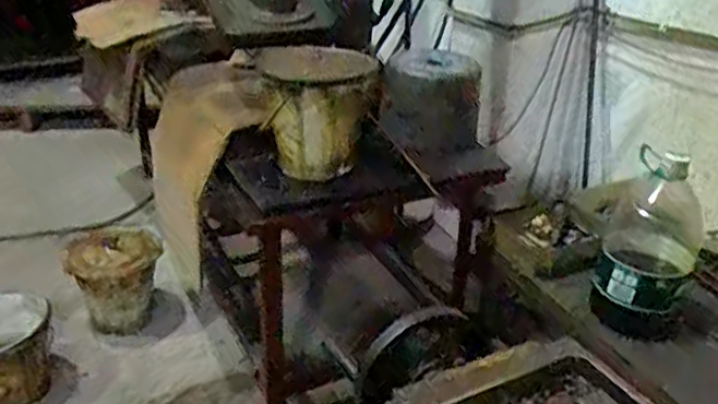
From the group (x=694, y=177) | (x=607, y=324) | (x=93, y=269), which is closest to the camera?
(x=607, y=324)

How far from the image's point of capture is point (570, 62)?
2.193 metres

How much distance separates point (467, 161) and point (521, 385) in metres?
1.112

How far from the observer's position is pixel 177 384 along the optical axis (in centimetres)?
188.3

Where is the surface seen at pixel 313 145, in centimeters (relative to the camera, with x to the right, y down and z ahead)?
(-9.8, -12.1, 152.1)

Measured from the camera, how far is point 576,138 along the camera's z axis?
2.256m

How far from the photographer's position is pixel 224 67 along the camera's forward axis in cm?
195.7

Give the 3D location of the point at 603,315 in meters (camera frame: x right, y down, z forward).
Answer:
(0.500, 0.231, 1.436)

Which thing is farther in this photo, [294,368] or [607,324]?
[294,368]

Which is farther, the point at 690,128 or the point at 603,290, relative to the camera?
the point at 690,128

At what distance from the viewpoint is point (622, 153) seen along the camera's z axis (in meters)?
2.128

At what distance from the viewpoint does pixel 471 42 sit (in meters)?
2.411

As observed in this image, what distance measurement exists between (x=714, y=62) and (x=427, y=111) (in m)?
0.813

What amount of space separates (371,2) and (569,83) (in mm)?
743

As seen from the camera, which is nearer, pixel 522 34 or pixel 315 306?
pixel 315 306

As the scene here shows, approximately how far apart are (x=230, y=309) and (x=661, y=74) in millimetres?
1373

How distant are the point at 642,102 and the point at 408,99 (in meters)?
0.833

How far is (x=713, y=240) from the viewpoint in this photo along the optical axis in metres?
1.661

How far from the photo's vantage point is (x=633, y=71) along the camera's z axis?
2.026m

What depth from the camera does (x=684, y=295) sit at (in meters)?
1.397

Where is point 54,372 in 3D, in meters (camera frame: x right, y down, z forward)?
(-0.783, 0.438, 1.807)

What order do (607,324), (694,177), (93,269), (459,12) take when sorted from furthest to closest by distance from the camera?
(459,12) → (93,269) → (694,177) → (607,324)

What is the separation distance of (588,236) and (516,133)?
0.671 metres
